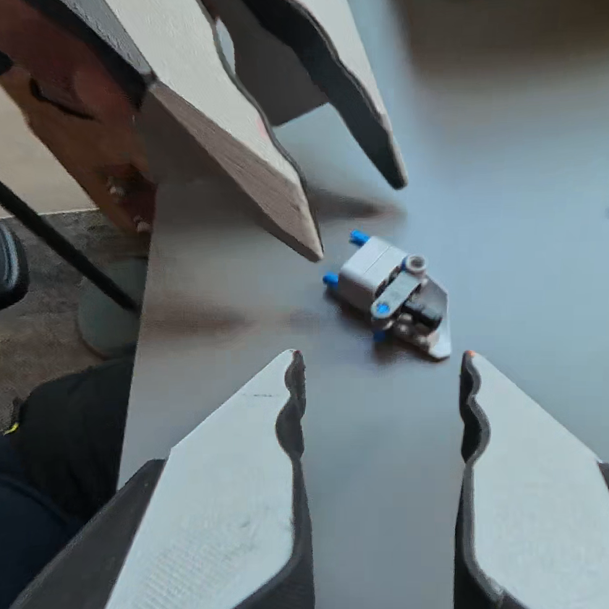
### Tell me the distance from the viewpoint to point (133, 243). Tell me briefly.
Roughly 1259 millimeters.

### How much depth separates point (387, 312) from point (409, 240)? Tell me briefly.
31 millimeters farther.

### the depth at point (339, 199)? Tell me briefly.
Looks like 214 millimeters.

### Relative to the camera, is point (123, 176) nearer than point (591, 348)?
No.

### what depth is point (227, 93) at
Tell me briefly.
About 159 millimeters.

